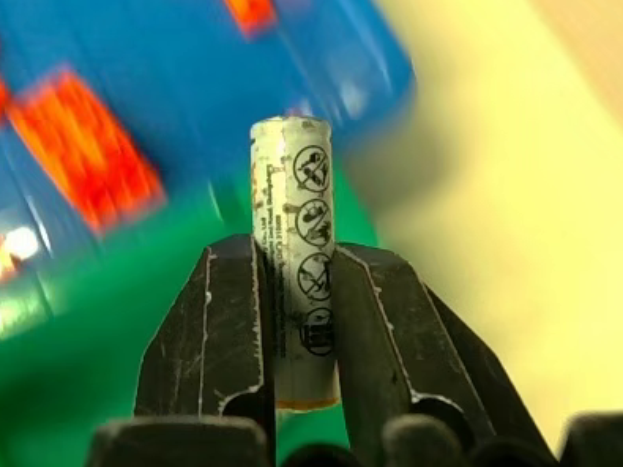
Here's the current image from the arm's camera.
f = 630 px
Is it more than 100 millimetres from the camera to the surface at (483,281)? yes
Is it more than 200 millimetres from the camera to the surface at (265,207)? no
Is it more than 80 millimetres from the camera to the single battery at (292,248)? yes
